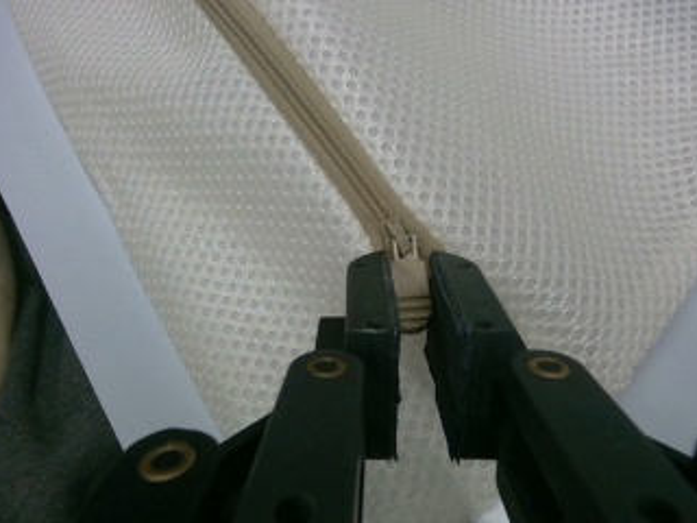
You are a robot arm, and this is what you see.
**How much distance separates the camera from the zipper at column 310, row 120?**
Approx. 4.5 in.

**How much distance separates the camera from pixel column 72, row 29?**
Approx. 6.3 in.

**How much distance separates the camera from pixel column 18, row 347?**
Approx. 8.4 in.

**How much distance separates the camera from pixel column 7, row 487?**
Approx. 6.8 in.

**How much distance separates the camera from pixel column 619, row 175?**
Approx. 5.3 in.

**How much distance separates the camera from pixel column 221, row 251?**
Approx. 4.6 in.

